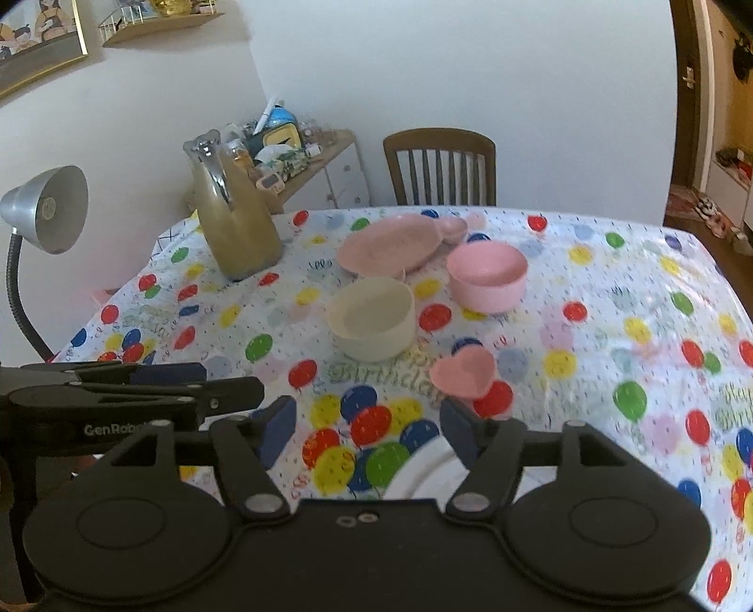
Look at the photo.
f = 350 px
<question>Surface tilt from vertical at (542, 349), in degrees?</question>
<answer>90</answer>
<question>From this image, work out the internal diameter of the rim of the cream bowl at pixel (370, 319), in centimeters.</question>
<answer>10.4</answer>
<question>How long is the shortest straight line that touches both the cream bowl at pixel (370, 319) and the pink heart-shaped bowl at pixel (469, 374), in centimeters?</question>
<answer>4.4</answer>
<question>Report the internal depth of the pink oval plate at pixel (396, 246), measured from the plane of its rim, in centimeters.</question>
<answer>2.2</answer>
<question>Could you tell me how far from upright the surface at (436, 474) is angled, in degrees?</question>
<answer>62</answer>
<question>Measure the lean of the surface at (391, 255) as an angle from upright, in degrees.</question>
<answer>88</answer>
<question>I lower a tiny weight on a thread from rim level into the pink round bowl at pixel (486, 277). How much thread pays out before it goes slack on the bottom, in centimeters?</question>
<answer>4.3</answer>
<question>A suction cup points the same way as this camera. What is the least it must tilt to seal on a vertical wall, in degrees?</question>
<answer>41</answer>
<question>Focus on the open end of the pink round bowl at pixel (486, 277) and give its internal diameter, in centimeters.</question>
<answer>10.5</answer>
